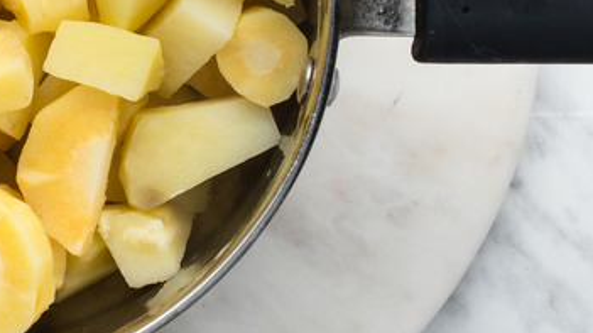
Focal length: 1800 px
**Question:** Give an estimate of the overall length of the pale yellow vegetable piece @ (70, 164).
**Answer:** 42 mm.

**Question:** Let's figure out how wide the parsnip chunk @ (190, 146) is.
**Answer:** 22 mm.

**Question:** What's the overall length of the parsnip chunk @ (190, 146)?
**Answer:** 44 mm.

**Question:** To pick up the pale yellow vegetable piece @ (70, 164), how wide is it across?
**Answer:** 24 mm.

